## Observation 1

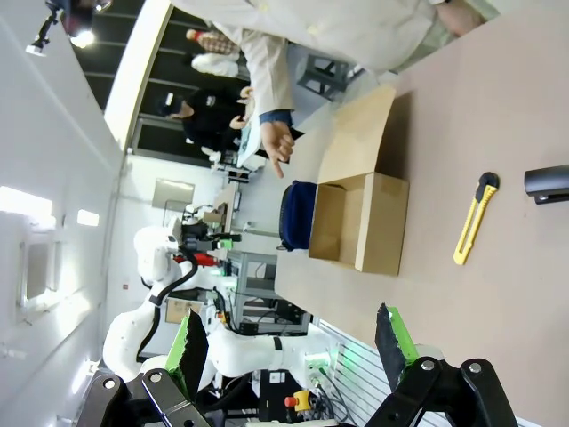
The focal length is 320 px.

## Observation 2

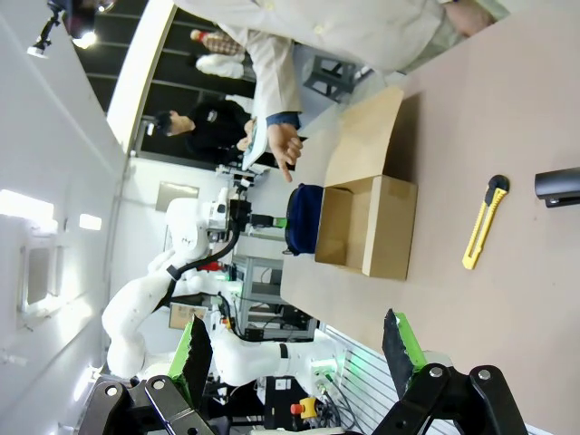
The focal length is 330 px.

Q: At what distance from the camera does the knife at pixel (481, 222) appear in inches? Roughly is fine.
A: 17 in
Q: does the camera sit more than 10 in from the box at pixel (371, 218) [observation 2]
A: yes
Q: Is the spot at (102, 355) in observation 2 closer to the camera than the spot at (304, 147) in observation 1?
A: no
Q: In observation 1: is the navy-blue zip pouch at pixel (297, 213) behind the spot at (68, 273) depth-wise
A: no
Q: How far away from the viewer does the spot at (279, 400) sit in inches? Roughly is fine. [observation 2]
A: 84 in
